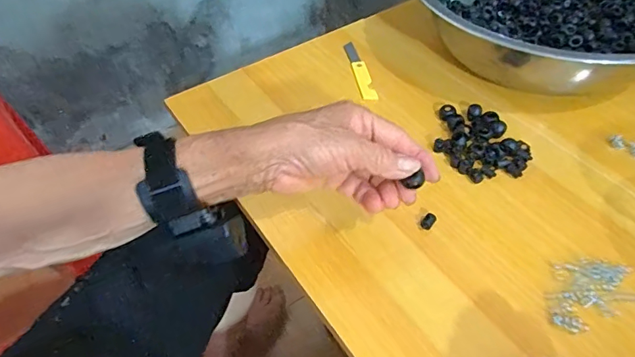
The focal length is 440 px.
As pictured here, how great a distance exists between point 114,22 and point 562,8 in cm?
88.4

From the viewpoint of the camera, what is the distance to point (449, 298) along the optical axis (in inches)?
13.75

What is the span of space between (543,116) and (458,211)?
0.164 meters

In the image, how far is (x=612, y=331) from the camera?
32.4 cm

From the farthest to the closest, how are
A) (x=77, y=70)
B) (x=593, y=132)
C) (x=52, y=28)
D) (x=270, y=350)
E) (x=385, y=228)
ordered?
1. (x=77, y=70)
2. (x=52, y=28)
3. (x=270, y=350)
4. (x=593, y=132)
5. (x=385, y=228)

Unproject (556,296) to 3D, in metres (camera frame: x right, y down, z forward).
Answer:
(0.185, 0.091, 0.344)

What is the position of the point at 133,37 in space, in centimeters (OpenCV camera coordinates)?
(-43.0, -32.8, 103.3)

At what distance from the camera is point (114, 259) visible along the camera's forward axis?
452 mm

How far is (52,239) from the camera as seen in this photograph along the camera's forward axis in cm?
29.7

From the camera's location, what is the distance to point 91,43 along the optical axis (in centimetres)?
100.8

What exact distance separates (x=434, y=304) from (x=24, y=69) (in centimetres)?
104.4

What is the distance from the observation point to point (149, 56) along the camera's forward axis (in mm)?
1092

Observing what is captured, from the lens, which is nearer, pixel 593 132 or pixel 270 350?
pixel 593 132

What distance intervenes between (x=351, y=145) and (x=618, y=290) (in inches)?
9.35

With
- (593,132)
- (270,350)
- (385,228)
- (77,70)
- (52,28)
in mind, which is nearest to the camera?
(385,228)

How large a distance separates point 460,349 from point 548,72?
0.306 m

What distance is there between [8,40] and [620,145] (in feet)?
3.590

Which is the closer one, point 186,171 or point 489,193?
point 186,171

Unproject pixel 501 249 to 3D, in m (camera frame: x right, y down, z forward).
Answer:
(0.156, 0.061, 0.378)

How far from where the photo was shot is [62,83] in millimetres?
1057

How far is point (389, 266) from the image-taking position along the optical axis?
373mm

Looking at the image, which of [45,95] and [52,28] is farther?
[45,95]

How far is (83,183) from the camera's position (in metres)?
0.298
